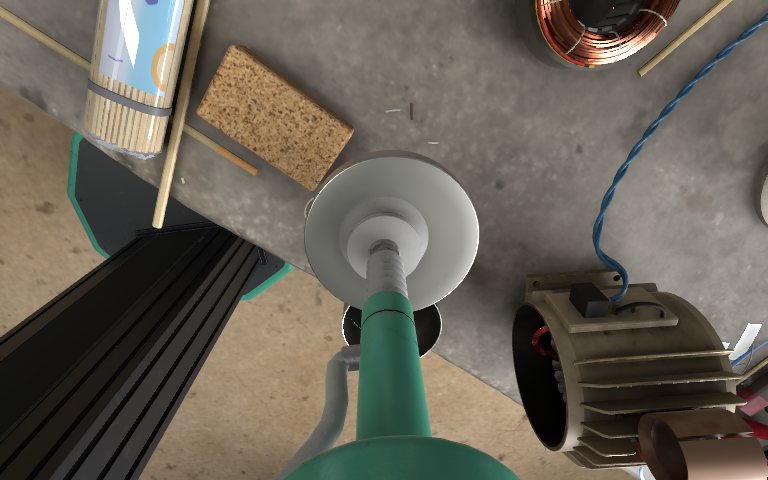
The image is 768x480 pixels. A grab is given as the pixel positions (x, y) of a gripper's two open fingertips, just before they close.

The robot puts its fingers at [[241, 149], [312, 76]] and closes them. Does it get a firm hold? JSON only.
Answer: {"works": true}

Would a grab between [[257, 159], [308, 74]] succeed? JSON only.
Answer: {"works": true}

